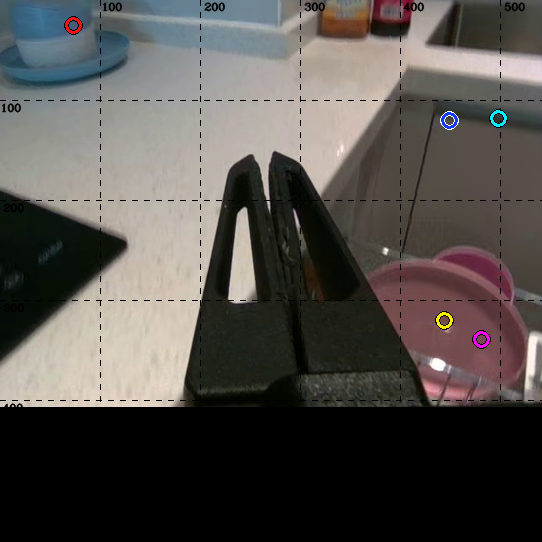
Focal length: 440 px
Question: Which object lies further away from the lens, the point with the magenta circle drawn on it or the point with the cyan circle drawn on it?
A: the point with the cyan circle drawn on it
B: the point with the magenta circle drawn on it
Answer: A

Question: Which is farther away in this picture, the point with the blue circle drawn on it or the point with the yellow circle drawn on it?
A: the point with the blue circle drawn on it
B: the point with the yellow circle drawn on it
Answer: A

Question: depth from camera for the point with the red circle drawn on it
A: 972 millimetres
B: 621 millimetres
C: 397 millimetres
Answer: B

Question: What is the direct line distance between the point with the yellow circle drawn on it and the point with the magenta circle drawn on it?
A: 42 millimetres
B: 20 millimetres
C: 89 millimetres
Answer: A

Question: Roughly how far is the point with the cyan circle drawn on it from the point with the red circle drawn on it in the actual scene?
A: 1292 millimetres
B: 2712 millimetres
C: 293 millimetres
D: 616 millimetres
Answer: D

